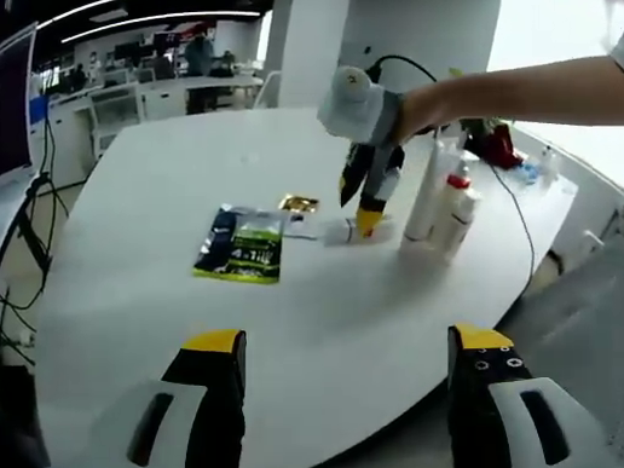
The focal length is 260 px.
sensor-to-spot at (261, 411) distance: 190mm
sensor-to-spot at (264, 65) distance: 2690mm
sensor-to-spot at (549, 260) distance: 1435mm
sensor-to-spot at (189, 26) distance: 3501mm
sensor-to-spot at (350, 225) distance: 380mm
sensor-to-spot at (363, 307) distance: 296mm
